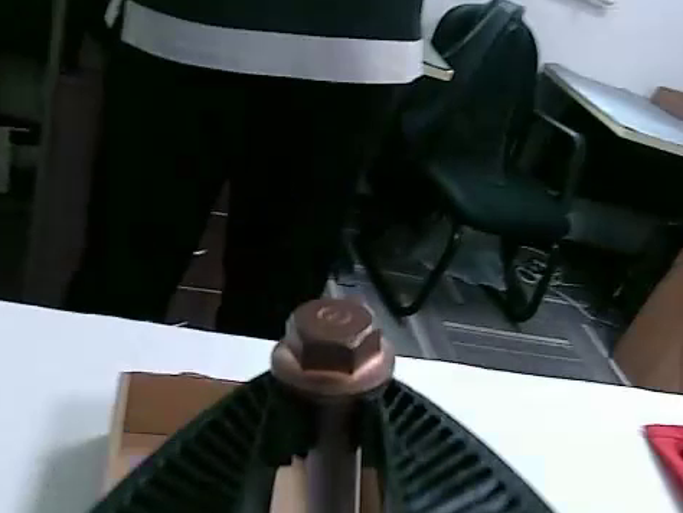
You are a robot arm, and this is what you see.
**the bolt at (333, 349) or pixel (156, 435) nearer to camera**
bolt at (333, 349)

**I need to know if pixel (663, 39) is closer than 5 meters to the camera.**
yes

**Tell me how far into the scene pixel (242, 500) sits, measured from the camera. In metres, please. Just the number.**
0.091

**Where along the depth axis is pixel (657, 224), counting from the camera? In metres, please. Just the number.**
2.316

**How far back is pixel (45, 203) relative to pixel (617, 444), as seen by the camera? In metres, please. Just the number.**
0.512

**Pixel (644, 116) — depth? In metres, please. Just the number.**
1.985

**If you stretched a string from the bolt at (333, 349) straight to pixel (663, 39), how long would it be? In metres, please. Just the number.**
2.500

